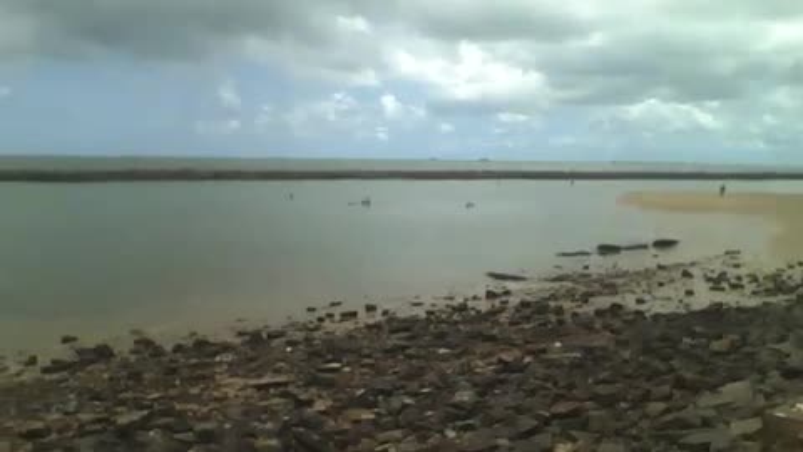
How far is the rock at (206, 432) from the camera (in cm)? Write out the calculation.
Endpoints: (193, 431), (220, 431)
Real size ~ 33.9 cm
Size in pixels = 220 - 193 = 27 px
Focal length ~ 770 px
Depth = focal length * real size / size in pixels = 770 * 33.9 / 27 = 966.8 cm
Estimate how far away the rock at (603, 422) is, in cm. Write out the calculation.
Endpoints: (587, 425), (616, 425)
Real size ~ 34.7 cm
Size in pixels = 616 - 587 = 29 px
Depth = focal length * real size / size in pixels = 770 * 34.7 / 29 = 921.3 cm
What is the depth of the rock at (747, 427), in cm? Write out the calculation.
Endpoints: (728, 430), (763, 424)
Real size ~ 36.5 cm
Size in pixels = sqrt((763 - 728)**2 + (430 - 424)**2) = 36 px
Depth = focal length * real size / size in pixels = 770 * 36.5 / 36 = 780.7 cm
